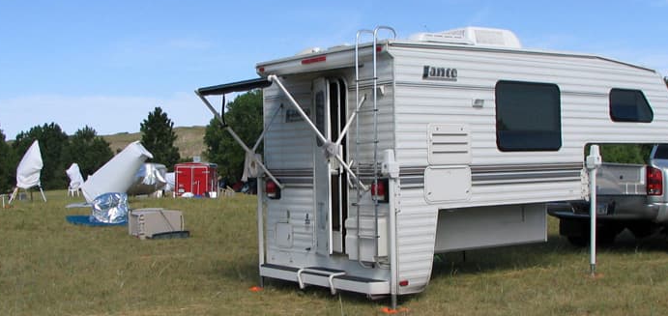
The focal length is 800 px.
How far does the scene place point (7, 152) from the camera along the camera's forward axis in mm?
70450

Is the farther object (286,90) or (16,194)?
(16,194)

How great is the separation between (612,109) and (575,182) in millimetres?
1174

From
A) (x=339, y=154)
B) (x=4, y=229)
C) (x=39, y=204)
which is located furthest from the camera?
(x=39, y=204)

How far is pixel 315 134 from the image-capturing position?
8.49 meters

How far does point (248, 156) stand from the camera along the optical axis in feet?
28.5

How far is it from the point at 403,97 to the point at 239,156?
67.7m

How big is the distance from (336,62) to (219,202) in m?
20.0

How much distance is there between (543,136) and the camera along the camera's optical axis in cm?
880

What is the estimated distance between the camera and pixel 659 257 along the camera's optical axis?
1046cm

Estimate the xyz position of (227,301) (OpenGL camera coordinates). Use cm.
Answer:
(-110, -147, -827)

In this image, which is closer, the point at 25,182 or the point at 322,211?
the point at 322,211

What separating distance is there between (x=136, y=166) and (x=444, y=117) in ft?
65.3

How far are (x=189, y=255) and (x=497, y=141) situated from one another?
5885mm

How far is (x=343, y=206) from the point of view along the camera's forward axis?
26.8 feet

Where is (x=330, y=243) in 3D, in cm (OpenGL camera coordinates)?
(-4, -87, -819)

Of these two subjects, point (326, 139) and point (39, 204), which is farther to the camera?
point (39, 204)

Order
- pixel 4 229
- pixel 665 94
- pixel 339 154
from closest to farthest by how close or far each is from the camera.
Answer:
pixel 339 154
pixel 665 94
pixel 4 229

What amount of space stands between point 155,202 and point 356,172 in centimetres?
2192

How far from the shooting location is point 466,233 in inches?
343

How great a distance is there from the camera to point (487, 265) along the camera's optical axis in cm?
1011

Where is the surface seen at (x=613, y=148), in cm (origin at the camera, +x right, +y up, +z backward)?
(1257, 44, -3595)

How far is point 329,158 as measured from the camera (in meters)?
7.81
